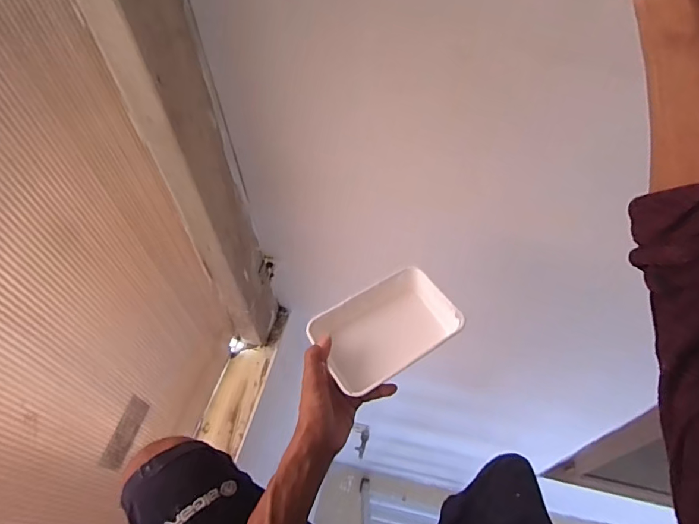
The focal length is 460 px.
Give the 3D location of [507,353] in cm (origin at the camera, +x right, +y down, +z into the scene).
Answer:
(65.5, 37.5, 184.3)

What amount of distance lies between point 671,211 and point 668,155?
0.041 metres

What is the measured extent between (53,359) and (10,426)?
7.1 centimetres

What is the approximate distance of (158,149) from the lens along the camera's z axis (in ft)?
1.936

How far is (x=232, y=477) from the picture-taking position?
51.7cm

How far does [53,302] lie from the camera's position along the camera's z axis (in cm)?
50.0

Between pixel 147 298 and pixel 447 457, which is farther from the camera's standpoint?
pixel 447 457

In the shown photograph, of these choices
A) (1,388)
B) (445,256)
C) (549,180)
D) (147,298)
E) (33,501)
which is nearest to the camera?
(1,388)

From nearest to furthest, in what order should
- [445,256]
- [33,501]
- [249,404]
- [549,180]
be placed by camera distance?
[33,501] < [249,404] < [549,180] < [445,256]

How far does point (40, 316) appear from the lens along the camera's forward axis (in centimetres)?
48.8

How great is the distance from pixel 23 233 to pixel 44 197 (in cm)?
4.0

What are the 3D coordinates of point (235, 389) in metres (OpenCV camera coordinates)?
(-0.237, 0.269, 0.986)

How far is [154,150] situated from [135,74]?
4.56 inches

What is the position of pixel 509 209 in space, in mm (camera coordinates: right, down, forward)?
(631, -207, 1762)

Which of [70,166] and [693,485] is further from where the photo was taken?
[70,166]

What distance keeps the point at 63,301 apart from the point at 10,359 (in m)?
0.072

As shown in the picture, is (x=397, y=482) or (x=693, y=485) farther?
(x=397, y=482)

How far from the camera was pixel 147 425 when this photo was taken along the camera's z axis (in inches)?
29.14

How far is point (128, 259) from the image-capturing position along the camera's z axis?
0.590 meters

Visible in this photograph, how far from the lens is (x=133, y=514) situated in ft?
1.560

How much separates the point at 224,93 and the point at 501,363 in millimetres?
1599

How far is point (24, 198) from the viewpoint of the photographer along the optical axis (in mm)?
445

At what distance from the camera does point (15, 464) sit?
1.618ft
